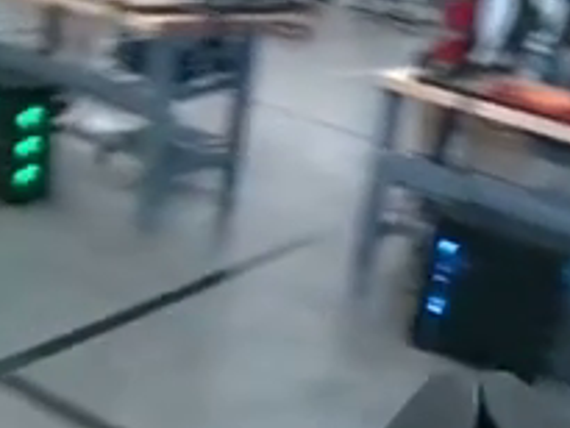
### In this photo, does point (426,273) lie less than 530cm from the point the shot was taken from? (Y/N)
Y

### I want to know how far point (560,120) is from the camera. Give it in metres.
around 2.794m

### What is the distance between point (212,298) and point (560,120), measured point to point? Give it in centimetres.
around 133.9cm

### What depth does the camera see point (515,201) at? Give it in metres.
around 2.851m

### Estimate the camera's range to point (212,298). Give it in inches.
around 127.0in

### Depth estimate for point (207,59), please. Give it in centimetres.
around 388.6cm

